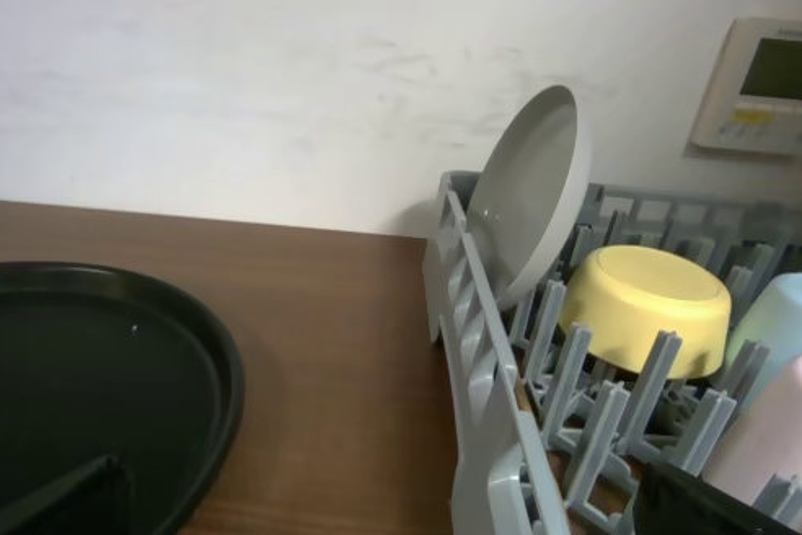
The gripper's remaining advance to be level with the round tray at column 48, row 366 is 0.240 meters.
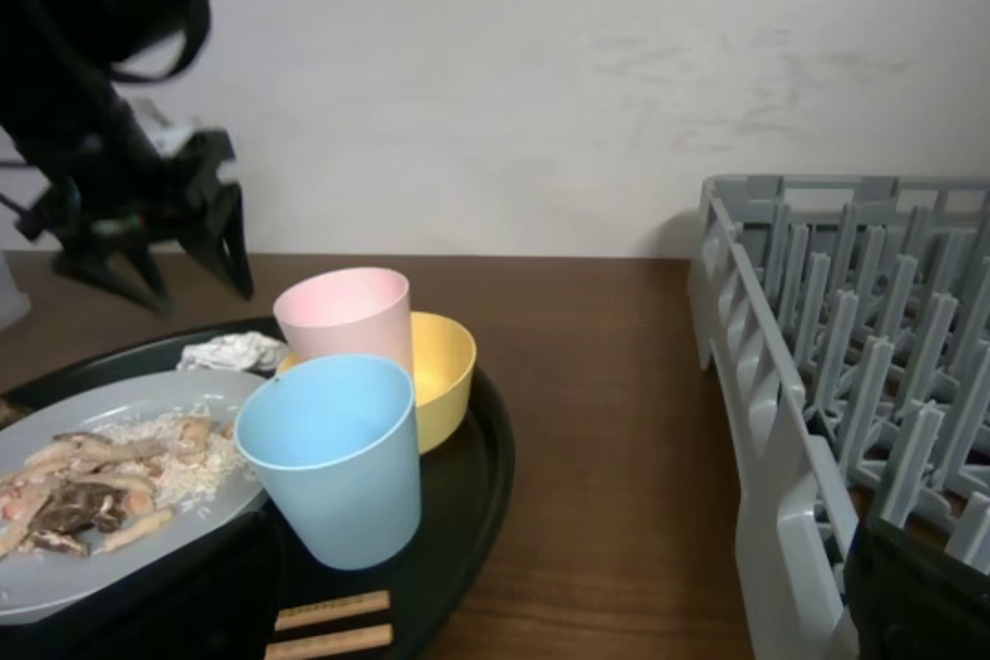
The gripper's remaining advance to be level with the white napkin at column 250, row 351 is 0.312 meters.
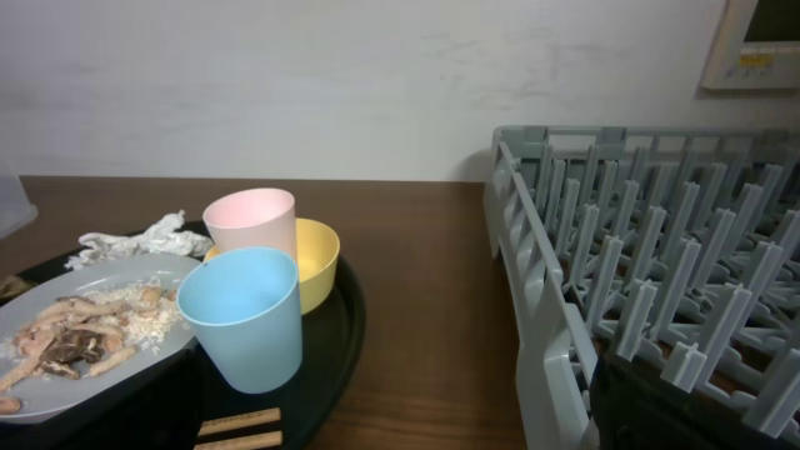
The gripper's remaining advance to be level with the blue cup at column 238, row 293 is 0.181 meters.
